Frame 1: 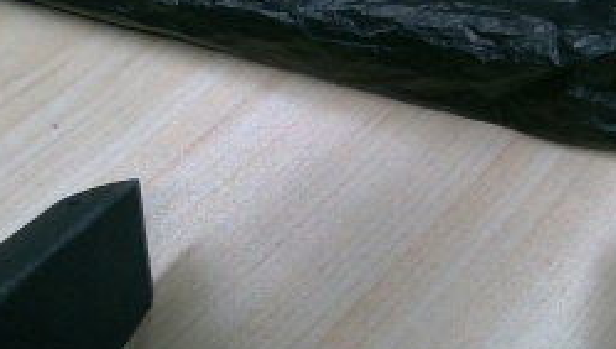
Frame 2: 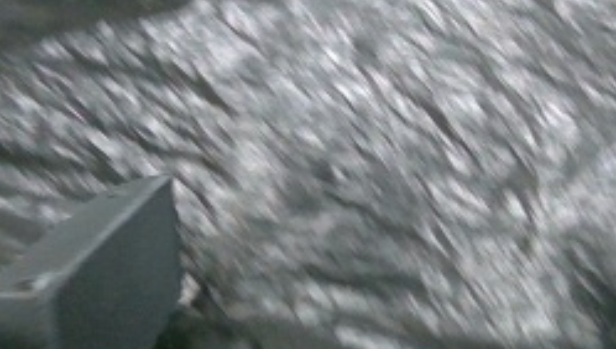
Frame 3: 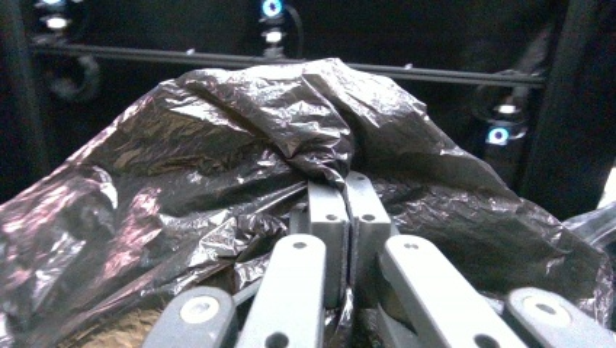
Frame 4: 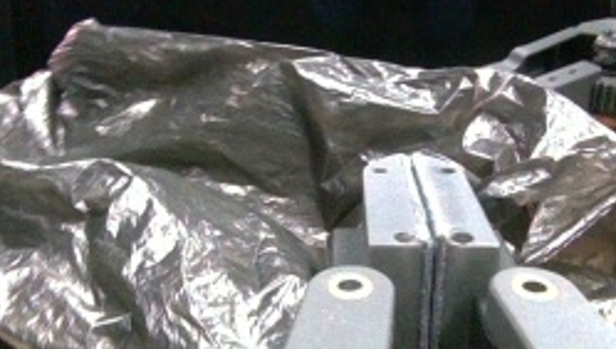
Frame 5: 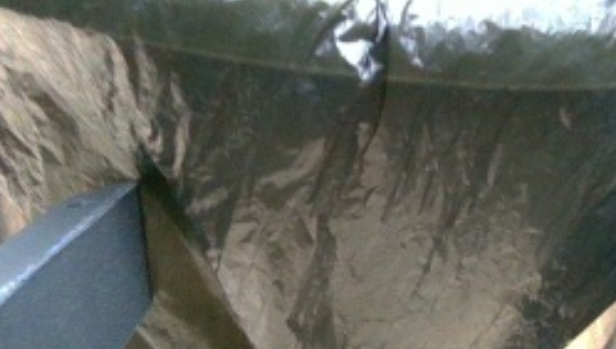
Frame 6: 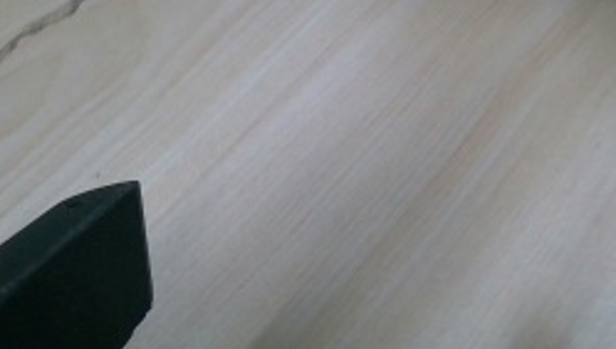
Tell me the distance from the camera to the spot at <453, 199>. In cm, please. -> 13.7 centimeters
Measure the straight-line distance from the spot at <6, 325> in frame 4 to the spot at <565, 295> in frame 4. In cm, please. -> 11.4 centimeters
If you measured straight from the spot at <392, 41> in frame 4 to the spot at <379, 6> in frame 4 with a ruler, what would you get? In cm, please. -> 8.5 centimeters
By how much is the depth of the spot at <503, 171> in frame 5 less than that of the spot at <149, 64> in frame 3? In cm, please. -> 122.3 centimeters
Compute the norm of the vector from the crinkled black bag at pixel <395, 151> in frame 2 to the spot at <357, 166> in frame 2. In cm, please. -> 0.8 centimeters
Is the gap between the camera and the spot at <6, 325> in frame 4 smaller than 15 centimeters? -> yes
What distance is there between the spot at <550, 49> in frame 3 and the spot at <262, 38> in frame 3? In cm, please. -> 104.7 centimeters
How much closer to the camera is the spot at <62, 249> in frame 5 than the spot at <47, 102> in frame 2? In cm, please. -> 5.4 centimeters
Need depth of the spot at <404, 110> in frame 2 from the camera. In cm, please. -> 11.5 centimeters
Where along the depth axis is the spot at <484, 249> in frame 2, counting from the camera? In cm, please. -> 9.6 centimeters
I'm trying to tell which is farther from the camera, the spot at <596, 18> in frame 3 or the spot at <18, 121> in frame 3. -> the spot at <18, 121> in frame 3
